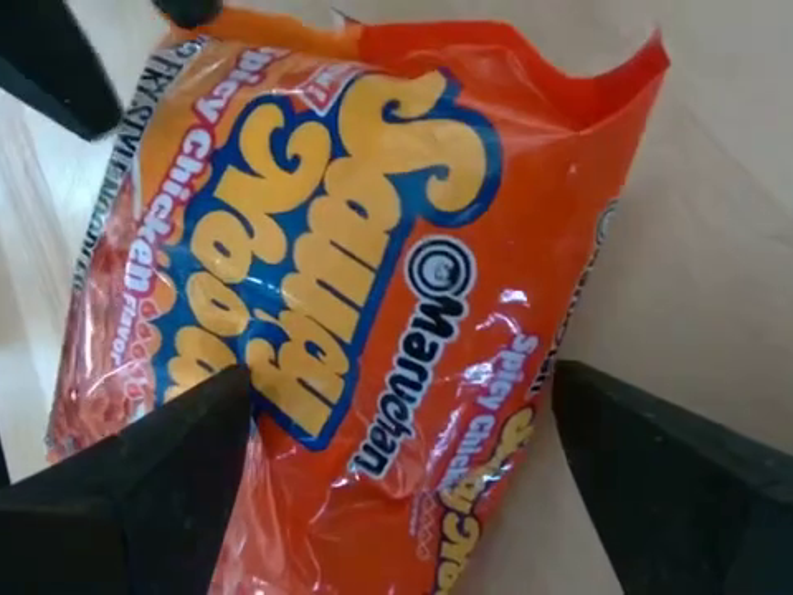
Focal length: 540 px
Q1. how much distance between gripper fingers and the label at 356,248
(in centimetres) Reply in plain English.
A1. The gap from the gripper tips to the label at 356,248 is around 3.4 centimetres.

